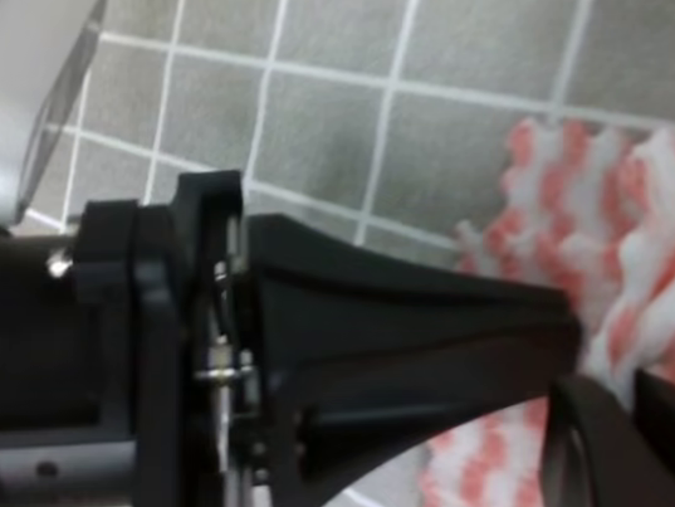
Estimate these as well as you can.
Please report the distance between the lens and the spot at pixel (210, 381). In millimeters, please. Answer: It's about 134mm away.
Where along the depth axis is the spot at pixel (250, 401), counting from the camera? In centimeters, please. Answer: 14.1cm.
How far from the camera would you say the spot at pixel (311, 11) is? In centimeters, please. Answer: It's about 23.5cm away.
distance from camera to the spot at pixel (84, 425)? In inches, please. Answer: Roughly 4.9in from the viewpoint.
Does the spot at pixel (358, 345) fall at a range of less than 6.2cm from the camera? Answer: no
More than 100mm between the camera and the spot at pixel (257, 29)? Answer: yes
